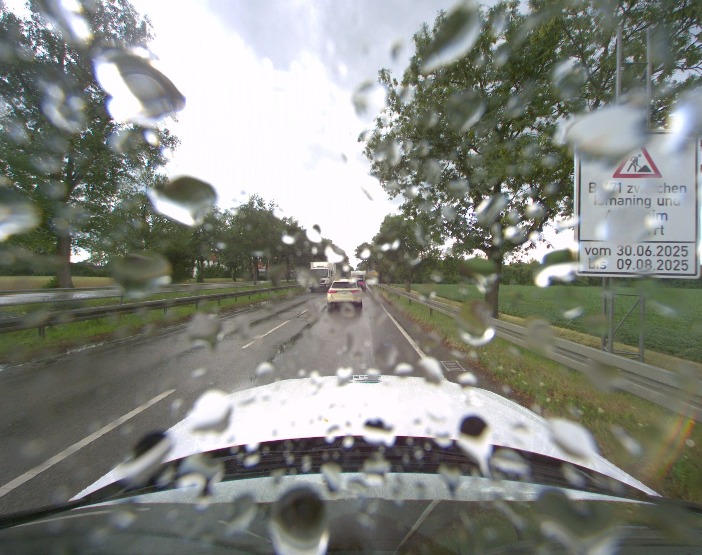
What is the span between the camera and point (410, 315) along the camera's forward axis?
377 inches

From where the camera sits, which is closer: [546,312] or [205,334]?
[205,334]

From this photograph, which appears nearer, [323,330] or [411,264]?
[323,330]

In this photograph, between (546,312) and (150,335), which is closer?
(150,335)

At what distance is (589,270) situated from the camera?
4.55 m

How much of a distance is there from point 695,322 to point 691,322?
17cm

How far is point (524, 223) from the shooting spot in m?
10.3

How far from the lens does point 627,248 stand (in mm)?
4526

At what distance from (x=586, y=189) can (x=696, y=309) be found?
102 ft

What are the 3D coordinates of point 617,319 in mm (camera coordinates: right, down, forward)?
(18017, 2955, 18078)

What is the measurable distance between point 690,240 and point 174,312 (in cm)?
1454

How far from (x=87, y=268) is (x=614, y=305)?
10945cm

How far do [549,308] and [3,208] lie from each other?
44.0 metres

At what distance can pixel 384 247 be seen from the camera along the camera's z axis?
2698cm

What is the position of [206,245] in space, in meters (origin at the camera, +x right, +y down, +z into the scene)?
(-22.71, -4.53, 39.90)

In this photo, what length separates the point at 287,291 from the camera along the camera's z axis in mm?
26025

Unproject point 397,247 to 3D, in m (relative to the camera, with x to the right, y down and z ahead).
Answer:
(4.35, -2.93, 27.32)

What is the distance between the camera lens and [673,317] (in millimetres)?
17986

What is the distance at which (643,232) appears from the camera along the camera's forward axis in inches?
178

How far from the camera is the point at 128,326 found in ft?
26.4

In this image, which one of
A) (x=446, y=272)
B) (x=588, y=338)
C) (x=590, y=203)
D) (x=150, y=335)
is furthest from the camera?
(x=446, y=272)

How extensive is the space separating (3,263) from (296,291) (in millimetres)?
97157

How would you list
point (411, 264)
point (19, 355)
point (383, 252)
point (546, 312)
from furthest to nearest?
point (383, 252), point (411, 264), point (546, 312), point (19, 355)
